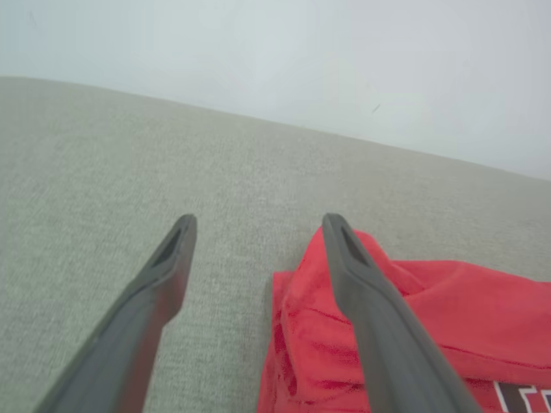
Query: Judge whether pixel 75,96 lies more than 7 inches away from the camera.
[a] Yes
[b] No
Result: a
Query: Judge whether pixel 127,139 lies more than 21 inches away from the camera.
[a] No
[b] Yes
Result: a
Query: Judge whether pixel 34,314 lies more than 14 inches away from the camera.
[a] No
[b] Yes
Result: a
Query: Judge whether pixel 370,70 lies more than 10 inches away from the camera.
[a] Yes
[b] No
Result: a
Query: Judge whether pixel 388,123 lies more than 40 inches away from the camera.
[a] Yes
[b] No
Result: b
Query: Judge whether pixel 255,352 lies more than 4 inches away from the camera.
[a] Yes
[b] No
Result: a
